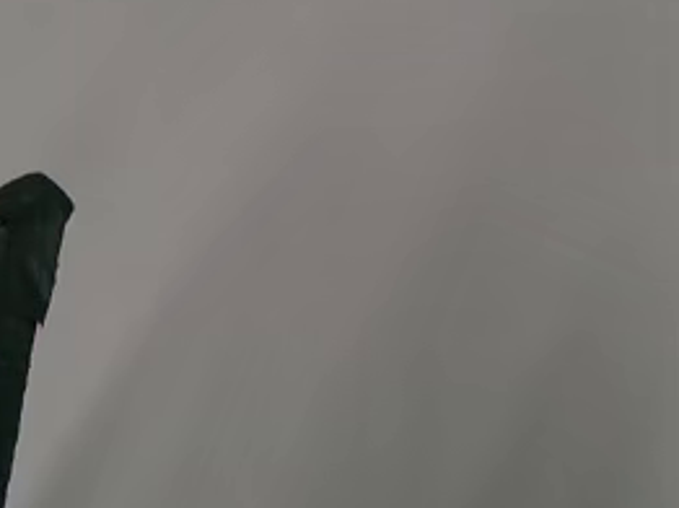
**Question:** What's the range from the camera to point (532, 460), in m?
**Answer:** ~0.167m

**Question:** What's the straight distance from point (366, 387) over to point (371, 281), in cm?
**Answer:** ~2.1cm

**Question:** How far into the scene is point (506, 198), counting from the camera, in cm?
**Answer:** ~19.7cm

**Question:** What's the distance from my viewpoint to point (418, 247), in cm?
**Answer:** ~19.4cm

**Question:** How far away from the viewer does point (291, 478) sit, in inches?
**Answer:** ~6.8in

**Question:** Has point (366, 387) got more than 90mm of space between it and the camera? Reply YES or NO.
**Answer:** YES

